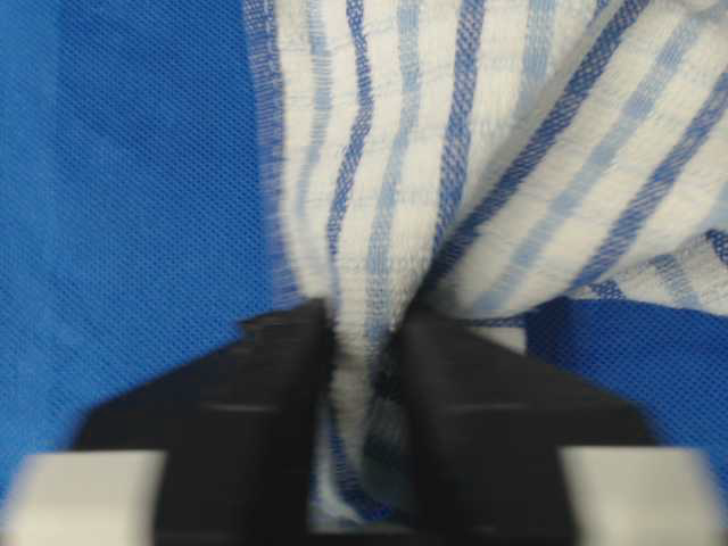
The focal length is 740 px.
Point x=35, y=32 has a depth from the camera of 7.5 inches.
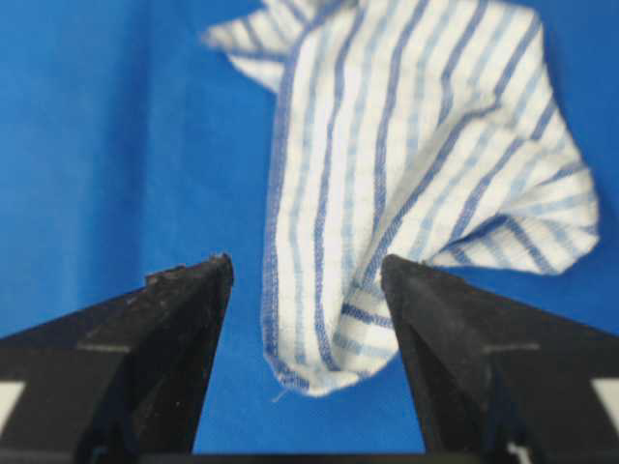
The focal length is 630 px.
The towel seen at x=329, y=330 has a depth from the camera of 10.8 inches.
